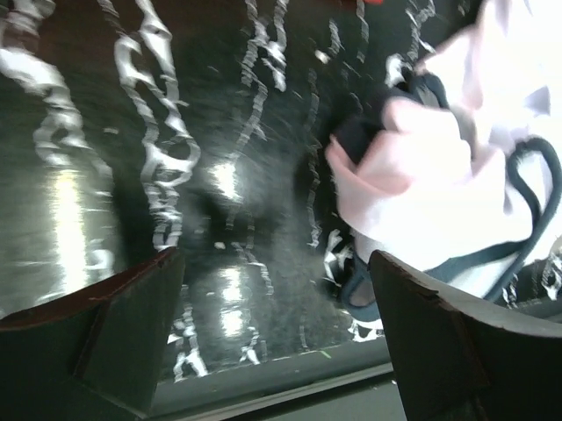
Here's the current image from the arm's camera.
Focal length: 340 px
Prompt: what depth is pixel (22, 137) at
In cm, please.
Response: 16.3 cm

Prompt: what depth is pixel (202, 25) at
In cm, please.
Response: 18.5 cm

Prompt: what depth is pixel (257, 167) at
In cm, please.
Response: 20.6 cm

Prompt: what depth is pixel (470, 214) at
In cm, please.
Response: 17.8 cm

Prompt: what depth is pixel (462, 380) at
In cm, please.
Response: 7.7 cm

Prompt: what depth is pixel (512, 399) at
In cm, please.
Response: 6.4 cm

